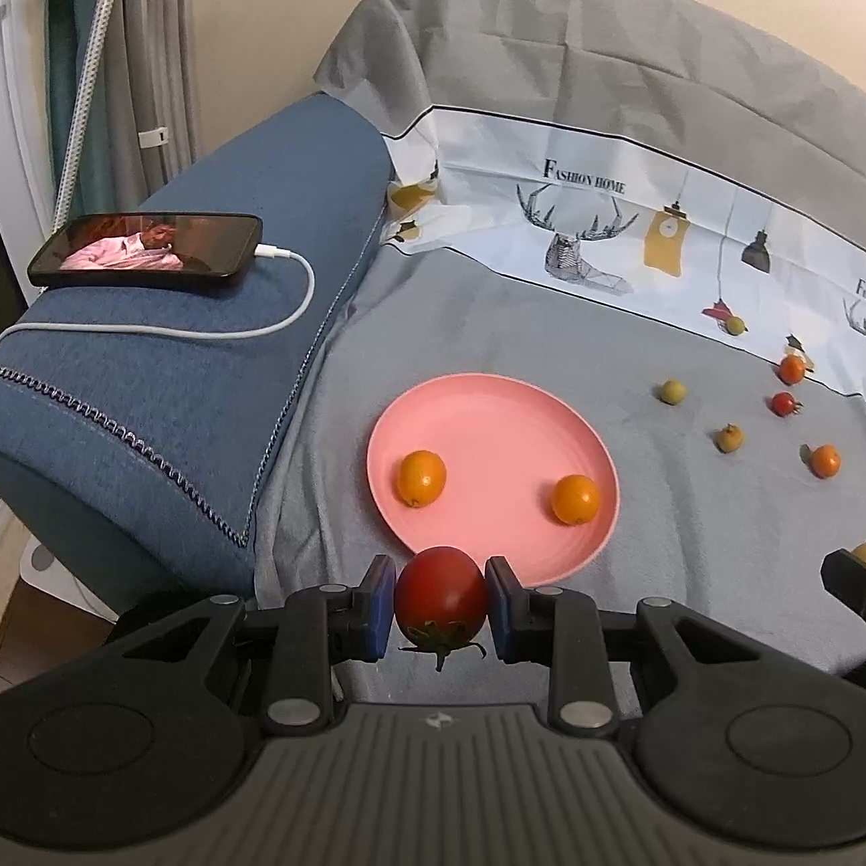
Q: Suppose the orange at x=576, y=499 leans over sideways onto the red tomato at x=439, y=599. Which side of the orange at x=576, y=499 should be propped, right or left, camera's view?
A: left
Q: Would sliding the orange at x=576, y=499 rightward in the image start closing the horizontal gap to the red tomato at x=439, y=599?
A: no
